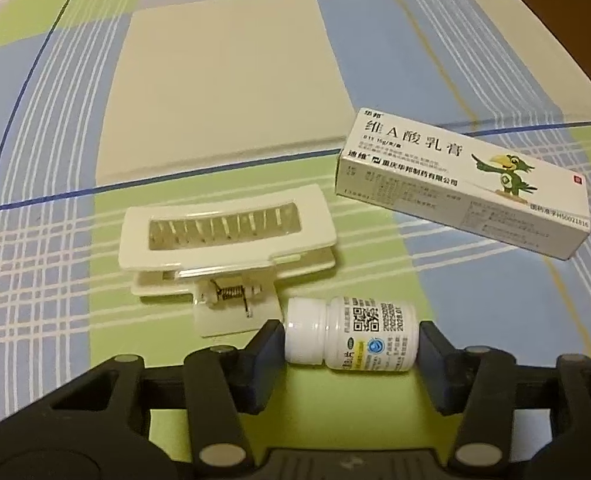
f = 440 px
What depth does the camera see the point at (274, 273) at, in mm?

176

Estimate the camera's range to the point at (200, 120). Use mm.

235

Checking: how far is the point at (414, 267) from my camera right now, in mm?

192

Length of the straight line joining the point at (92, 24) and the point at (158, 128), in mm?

145

